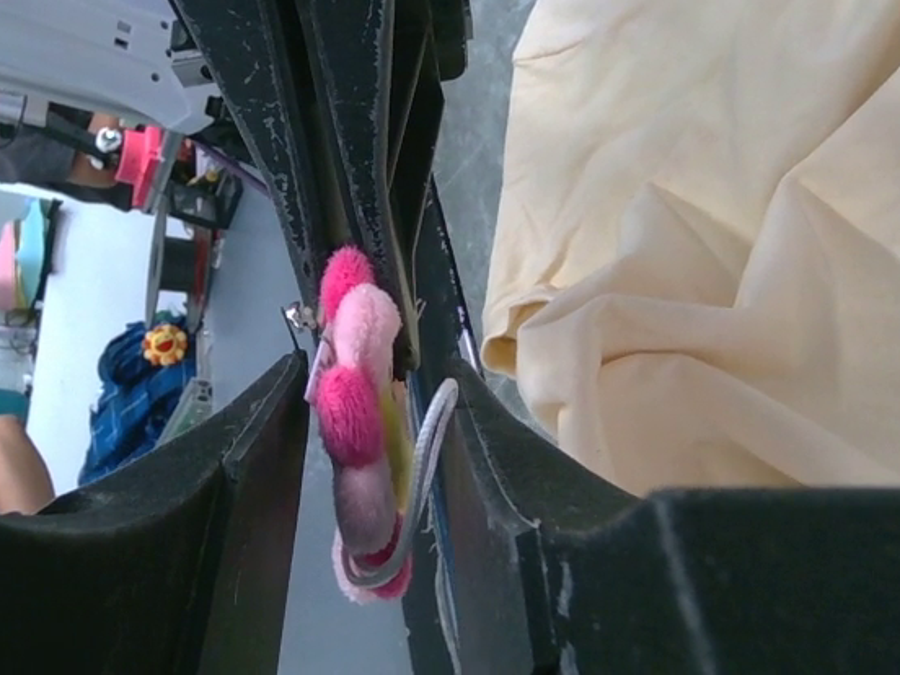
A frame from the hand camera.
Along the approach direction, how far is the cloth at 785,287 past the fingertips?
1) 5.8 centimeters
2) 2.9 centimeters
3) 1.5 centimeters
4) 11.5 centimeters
1
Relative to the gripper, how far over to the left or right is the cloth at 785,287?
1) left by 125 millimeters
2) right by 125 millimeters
2
